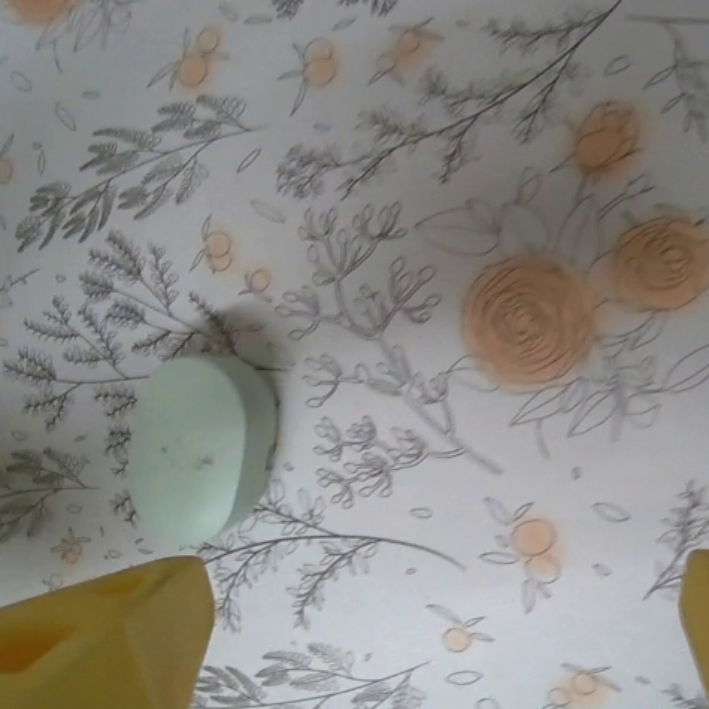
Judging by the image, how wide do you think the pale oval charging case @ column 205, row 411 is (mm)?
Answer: 43
